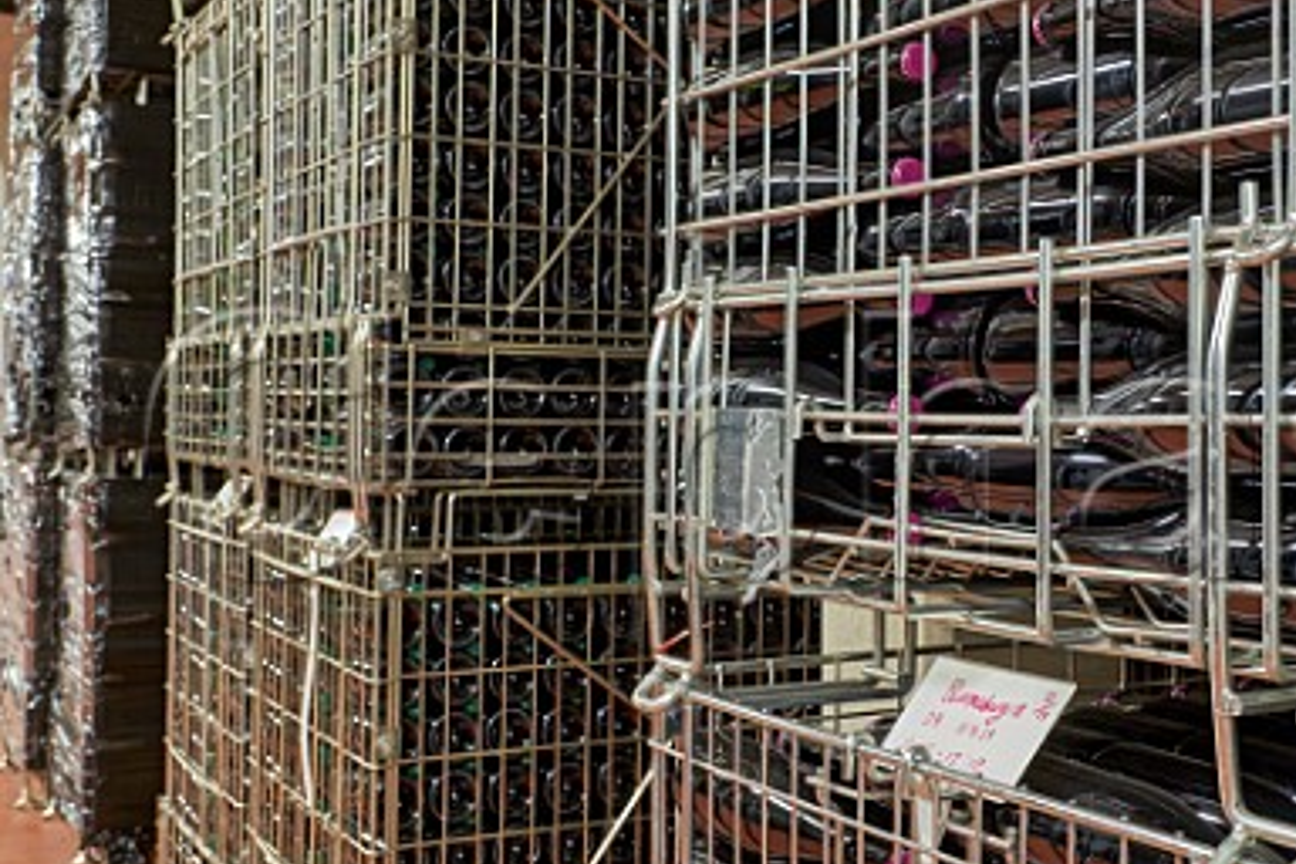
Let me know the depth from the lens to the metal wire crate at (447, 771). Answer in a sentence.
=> It's 3.54 meters away.
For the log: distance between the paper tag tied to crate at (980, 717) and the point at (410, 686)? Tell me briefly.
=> Around 1.43 meters, point to point.
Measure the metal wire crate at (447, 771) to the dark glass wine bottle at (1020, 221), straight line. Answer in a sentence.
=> The distance is about 1.65 meters.
